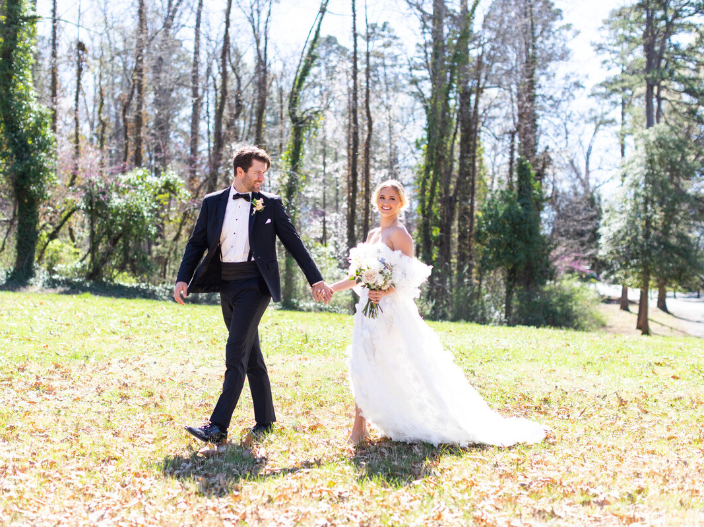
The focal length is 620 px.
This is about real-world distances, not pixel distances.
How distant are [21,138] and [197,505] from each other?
1833 centimetres

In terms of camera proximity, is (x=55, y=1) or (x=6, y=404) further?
(x=55, y=1)

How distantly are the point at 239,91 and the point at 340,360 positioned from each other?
1646cm

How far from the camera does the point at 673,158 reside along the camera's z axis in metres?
24.1

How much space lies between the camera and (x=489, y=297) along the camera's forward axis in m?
20.2

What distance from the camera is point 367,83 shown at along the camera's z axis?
2101 cm

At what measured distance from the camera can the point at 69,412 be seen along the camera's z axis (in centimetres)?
554

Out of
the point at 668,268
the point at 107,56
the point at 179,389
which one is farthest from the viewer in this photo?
the point at 107,56

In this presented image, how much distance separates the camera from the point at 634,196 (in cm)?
2421

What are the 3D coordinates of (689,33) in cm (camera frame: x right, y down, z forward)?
(1462, -1000, 2725)

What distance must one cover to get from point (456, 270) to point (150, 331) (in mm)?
14805

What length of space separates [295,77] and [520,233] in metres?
9.62

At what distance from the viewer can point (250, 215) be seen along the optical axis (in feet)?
15.9

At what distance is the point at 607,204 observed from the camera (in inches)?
994

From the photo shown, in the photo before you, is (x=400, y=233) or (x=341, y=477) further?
(x=400, y=233)

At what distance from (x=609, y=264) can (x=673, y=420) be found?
66.6 feet

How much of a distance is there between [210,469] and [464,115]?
69.5 feet

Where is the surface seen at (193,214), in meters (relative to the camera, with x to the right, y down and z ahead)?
(-5.63, -1.75, 21.99)

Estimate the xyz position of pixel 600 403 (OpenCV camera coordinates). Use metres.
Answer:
(2.65, 1.49, 6.67)

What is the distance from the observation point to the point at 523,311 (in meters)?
19.7

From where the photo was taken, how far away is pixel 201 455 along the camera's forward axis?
452 centimetres

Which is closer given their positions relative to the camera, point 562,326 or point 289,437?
point 289,437

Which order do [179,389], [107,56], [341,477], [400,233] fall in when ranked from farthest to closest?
[107,56]
[179,389]
[400,233]
[341,477]
